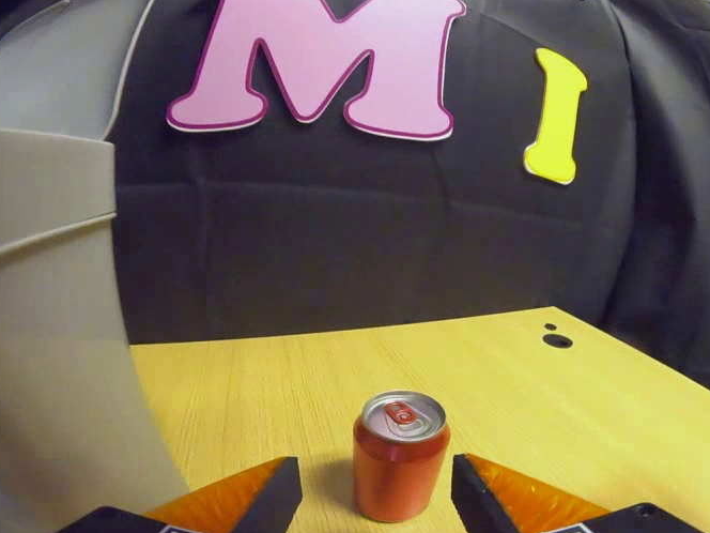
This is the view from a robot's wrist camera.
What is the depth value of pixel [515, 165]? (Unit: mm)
about 472 millimetres
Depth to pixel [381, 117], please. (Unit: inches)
about 15.6 inches
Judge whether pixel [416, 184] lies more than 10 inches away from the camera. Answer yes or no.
yes
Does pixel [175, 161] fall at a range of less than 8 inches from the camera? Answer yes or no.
no
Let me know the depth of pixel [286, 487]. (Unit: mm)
about 112 millimetres
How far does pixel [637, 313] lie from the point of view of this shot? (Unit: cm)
about 59.7 centimetres
